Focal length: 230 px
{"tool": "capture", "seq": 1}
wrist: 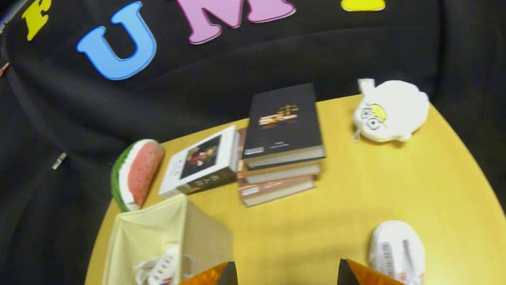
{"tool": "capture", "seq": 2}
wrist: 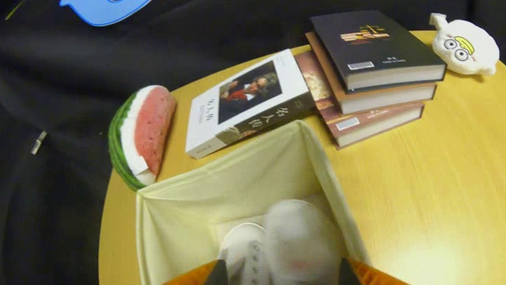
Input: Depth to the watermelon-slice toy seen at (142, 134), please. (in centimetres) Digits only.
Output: 47.7
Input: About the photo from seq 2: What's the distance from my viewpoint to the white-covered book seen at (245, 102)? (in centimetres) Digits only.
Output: 43.0
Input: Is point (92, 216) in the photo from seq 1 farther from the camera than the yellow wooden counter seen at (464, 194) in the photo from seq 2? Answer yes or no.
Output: Yes
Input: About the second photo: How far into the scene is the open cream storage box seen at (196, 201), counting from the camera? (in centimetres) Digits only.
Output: 27.2
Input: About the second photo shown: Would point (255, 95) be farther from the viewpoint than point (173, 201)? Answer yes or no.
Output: Yes
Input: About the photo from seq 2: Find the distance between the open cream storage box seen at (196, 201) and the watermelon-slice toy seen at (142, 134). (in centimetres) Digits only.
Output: 29.0
